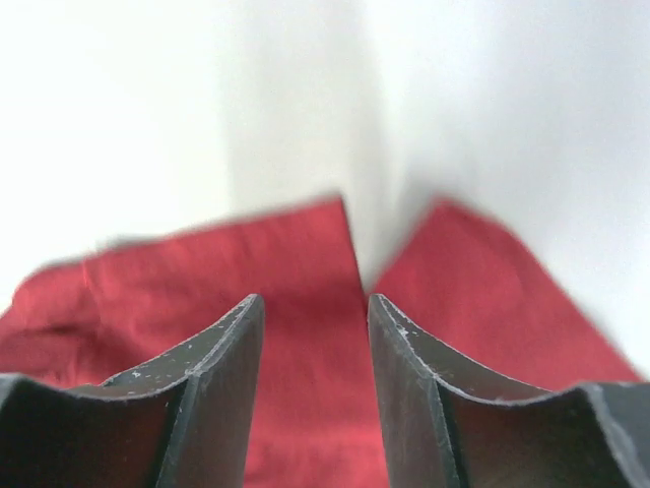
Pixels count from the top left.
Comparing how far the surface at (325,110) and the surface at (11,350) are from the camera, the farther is the surface at (11,350).
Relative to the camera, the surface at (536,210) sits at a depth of 223 mm.
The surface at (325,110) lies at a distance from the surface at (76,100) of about 170 mm.
